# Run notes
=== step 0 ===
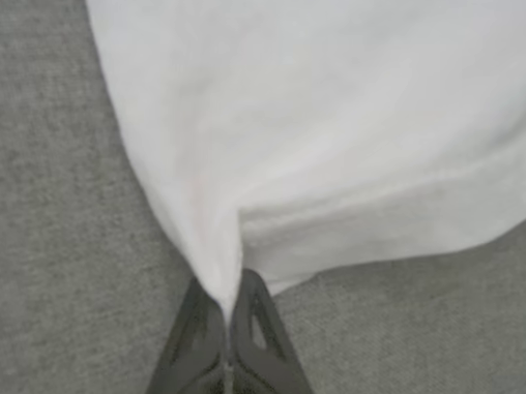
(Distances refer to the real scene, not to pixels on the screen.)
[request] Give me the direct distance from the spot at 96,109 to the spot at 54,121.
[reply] 7 millimeters
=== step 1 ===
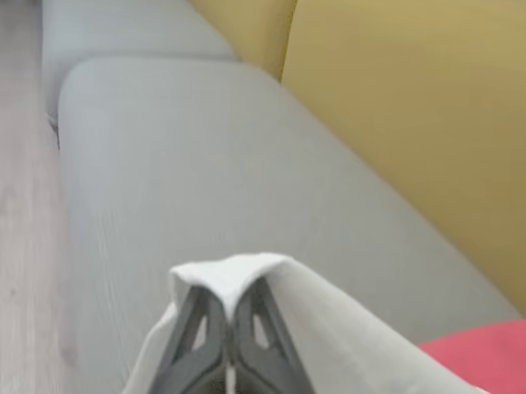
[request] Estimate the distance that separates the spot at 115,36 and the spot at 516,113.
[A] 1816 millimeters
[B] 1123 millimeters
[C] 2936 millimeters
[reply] B
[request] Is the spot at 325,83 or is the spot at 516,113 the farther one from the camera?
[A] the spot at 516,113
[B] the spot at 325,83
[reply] B
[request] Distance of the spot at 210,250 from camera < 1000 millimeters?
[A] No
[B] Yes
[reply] B
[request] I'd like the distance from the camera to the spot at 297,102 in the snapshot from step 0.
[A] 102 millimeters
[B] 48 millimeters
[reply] A
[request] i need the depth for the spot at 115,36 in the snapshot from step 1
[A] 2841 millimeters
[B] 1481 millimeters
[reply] B
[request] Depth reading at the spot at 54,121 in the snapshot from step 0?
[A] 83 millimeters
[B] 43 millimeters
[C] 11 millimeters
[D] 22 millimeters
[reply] A
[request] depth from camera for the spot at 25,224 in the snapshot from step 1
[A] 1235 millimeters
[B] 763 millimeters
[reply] A
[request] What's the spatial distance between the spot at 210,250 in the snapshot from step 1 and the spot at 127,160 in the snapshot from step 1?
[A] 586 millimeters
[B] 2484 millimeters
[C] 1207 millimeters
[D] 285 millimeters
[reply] D
